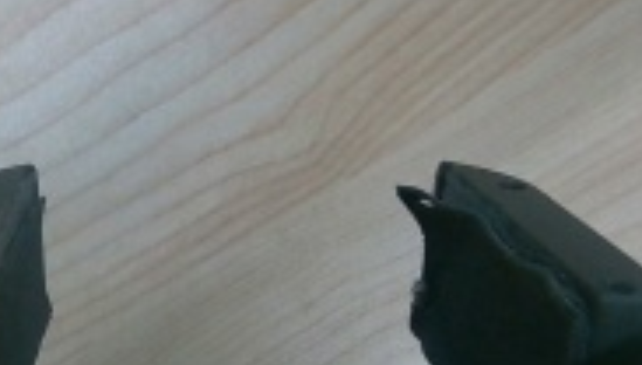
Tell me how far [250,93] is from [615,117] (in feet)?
0.28

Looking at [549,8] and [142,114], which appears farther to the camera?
[549,8]

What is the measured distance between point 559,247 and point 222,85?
0.10m

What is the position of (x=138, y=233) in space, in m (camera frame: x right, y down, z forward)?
(-0.040, 0.011, 0.161)

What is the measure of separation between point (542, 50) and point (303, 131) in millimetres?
62

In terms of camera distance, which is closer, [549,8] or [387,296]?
[387,296]

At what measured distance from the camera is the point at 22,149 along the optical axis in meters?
0.16

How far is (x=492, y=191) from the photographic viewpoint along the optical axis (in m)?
0.11

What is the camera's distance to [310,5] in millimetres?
186

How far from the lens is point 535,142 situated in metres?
0.19

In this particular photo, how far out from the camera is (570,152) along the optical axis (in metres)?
0.19

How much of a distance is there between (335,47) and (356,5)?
1.2 centimetres

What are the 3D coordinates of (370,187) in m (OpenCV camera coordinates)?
(0.010, 0.001, 0.176)

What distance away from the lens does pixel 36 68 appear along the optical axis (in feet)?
0.55

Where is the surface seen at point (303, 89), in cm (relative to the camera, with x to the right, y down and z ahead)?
(-0.5, -2.1, 17.9)

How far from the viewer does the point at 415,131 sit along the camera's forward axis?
182 mm

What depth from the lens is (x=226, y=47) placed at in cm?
17.8

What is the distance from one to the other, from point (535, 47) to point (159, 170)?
0.09 meters

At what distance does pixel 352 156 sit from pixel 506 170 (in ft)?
0.12

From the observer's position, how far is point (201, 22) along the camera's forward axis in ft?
0.58
